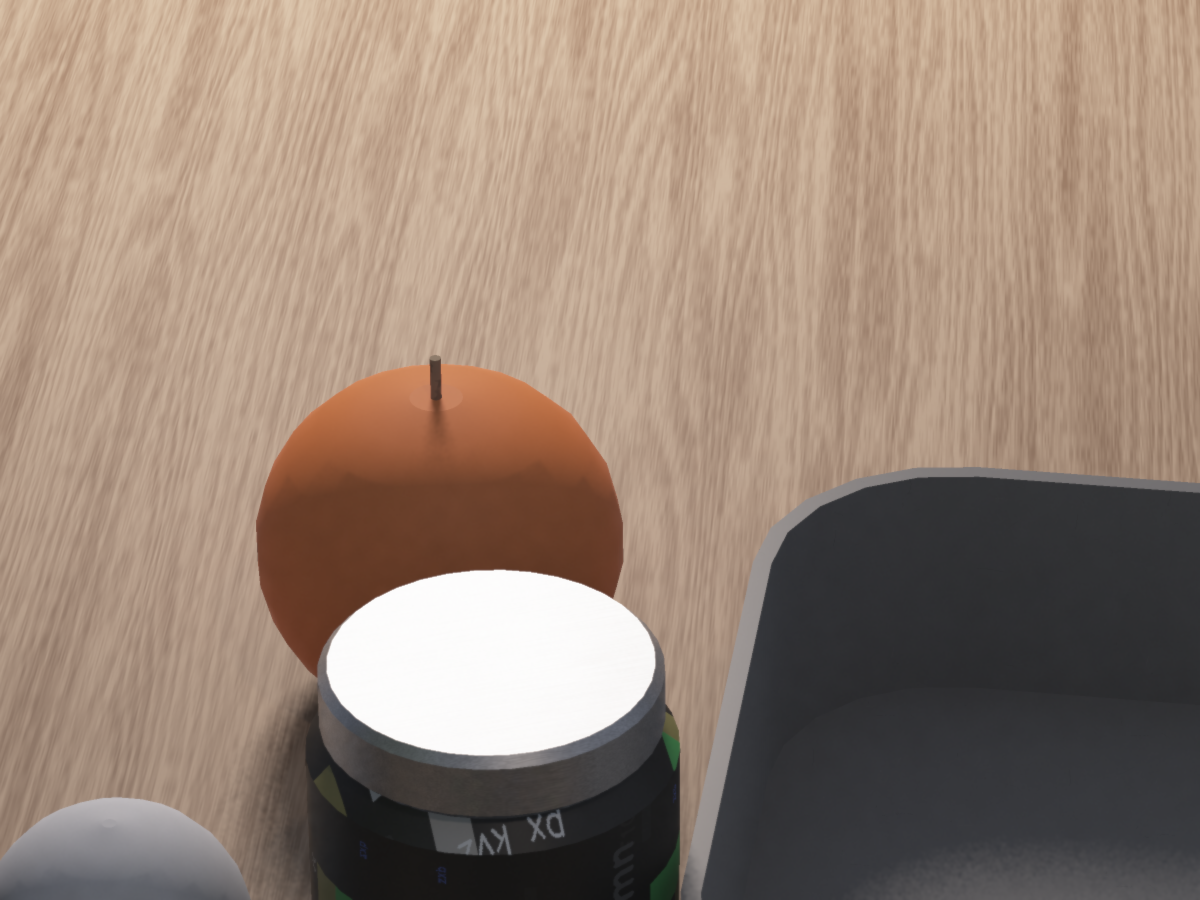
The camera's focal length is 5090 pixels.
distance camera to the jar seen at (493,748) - 974 millimetres
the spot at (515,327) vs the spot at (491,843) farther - the spot at (515,327)
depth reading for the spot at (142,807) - 1036 millimetres
